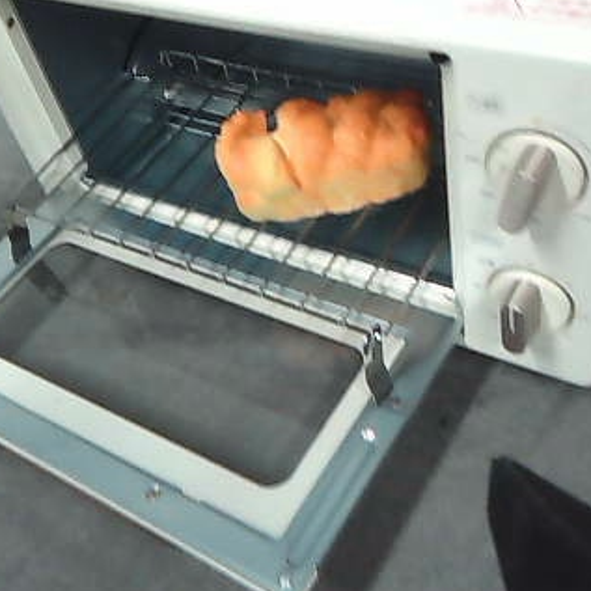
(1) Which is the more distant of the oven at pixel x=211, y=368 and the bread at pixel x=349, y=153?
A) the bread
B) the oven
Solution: B)
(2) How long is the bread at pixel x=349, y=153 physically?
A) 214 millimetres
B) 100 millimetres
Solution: B)
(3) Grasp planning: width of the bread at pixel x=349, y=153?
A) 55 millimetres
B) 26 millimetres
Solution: A)
